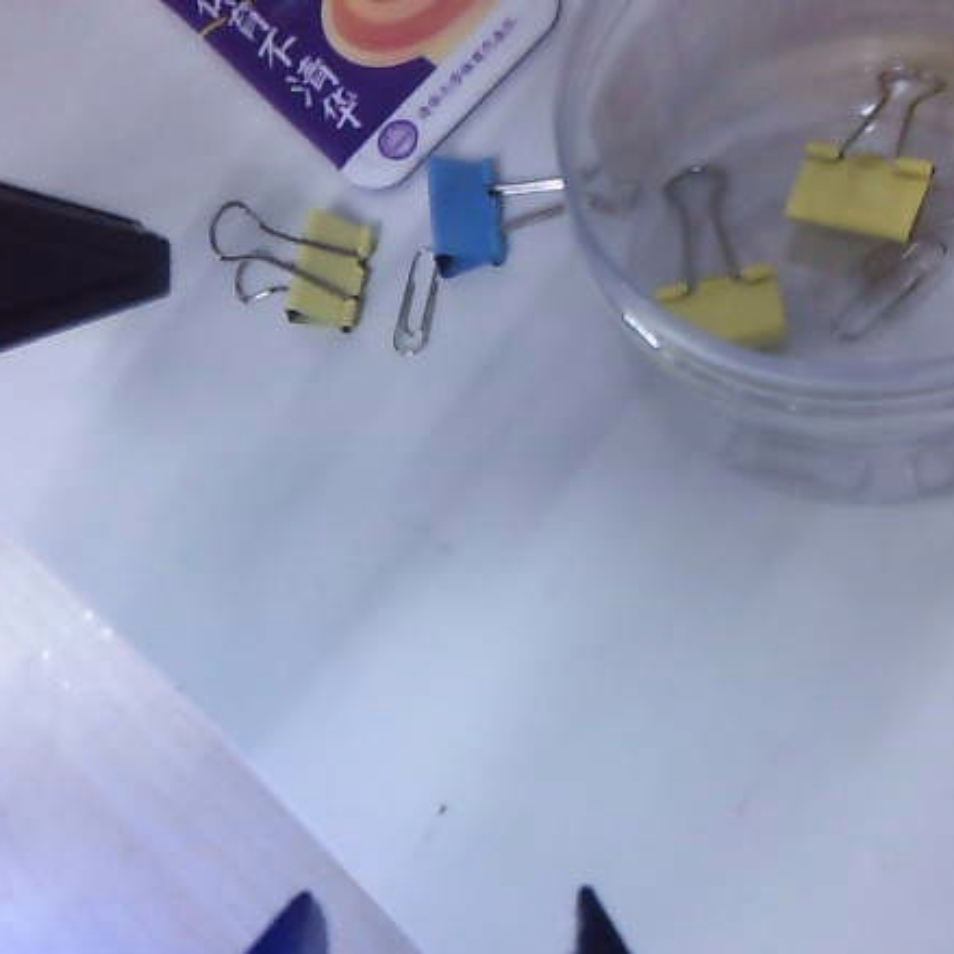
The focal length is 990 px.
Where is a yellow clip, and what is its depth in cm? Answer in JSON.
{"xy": [865, 194], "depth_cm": 19.8}
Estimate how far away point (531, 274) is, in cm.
22.9
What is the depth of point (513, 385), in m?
0.224
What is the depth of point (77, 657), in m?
0.307
